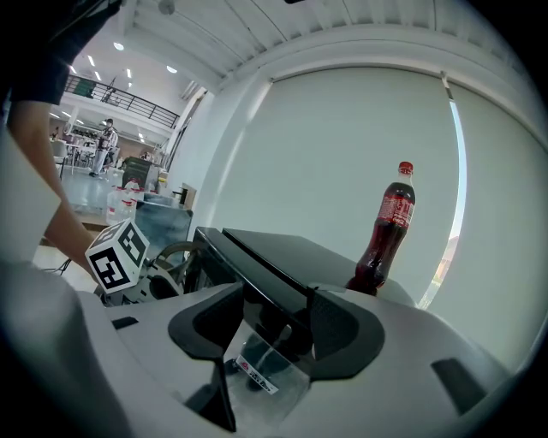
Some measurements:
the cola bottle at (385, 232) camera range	170 mm
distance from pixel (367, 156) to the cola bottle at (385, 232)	603 mm
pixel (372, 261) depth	179 mm
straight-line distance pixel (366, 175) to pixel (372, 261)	563 mm
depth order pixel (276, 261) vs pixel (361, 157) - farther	pixel (361, 157)
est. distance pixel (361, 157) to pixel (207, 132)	1669 mm
